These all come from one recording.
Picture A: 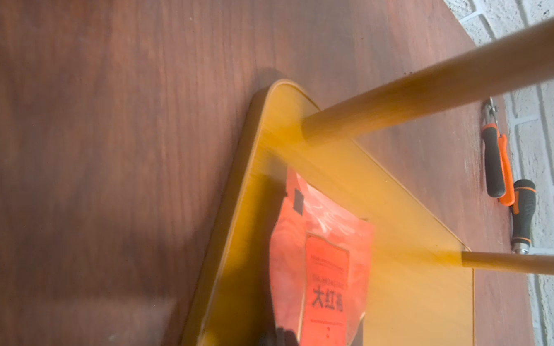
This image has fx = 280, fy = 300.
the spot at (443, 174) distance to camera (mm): 287
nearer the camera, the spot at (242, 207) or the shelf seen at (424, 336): spot at (242, 207)
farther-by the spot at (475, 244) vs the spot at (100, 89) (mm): 251
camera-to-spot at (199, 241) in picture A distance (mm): 101
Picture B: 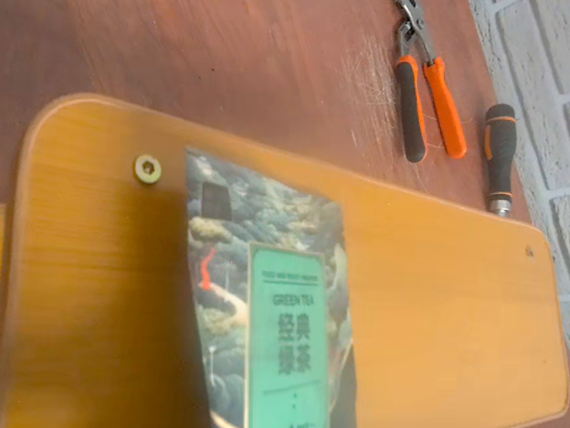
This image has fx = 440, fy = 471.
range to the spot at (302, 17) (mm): 405
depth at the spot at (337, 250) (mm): 129
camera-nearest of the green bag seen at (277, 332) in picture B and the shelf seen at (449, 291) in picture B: green bag
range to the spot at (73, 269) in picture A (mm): 76
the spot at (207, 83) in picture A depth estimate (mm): 112
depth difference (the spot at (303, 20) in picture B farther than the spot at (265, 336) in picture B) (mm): 306
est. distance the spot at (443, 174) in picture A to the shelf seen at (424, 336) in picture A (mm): 158
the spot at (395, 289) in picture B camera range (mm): 177
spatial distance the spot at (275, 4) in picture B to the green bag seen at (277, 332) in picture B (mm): 341
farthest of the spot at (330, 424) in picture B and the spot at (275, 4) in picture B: spot at (275, 4) in picture B
